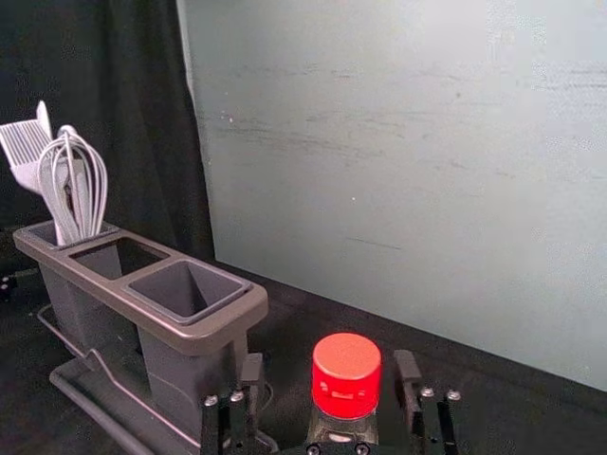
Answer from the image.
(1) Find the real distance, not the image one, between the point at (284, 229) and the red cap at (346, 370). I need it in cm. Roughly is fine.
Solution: 76
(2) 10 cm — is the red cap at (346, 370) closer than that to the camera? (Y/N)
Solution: N
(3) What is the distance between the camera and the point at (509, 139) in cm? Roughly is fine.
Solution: 59
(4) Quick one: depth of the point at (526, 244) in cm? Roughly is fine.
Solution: 63
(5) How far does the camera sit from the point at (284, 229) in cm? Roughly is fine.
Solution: 90
